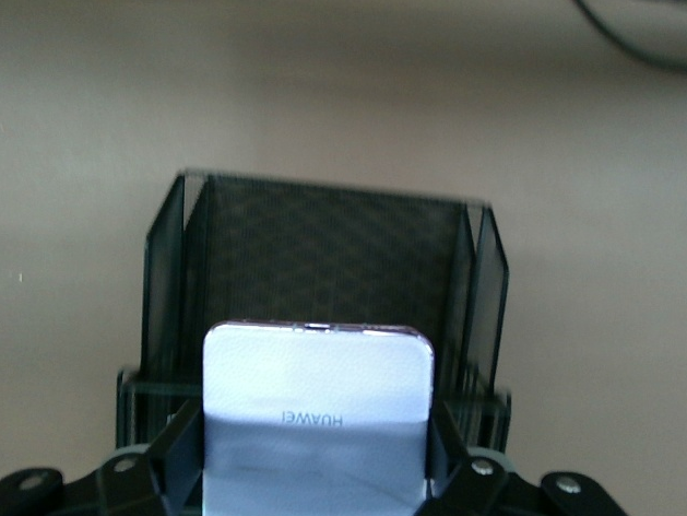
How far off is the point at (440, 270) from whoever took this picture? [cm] around 41.2 centimeters
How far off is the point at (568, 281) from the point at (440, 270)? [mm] around 132 millimeters
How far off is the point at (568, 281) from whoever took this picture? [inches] around 16.5 inches
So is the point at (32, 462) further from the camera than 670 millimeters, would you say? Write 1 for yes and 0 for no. 0
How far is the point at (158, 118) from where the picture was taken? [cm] around 38.2 centimeters
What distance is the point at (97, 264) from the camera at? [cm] around 39.3 centimeters
